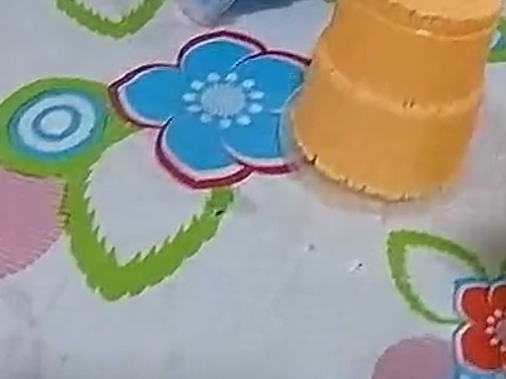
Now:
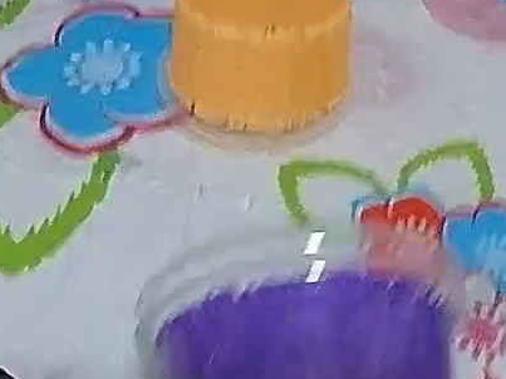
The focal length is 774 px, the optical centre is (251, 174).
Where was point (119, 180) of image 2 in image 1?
[231, 220]
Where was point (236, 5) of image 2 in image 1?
[381, 72]
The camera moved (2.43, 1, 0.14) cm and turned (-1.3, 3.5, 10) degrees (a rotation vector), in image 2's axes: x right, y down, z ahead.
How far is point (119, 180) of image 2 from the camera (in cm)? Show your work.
Match in image 1: (231, 220)
Lens distortion: small
With the camera's turn undone = (231, 220) rotated by (1.3, -3.5, -10) degrees = (191, 209)
Shift in x = 191 - 119 = 72 px
Pixels from centre = 191 - 251 = -60 px
Depth = (focal length * move right - pixels from centre * move ahead) / shift = (774 * 2.43 - (-60) * 0.14) / 72 = (1880.82 - (-8.4)) / 72 = 1889.22 / 72 = 26.2 cm
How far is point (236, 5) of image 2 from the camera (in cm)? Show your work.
Match in image 1: (381, 72)
Lens distortion: small
With the camera's turn undone = (381, 72) rotated by (1.3, -3.5, -10) degrees = (312, 38)
Shift in x = 312 - 236 = 76 px
Pixels from centre = 312 - 251 = 61 px
Depth = (focal length * move right - pixels from centre * move ahead) / shift = (774 * 2.43 - 61 * 0.14) / 76 = (1880.82 - 8.54) / 76 = 1872.28 / 76 = 24.6 cm
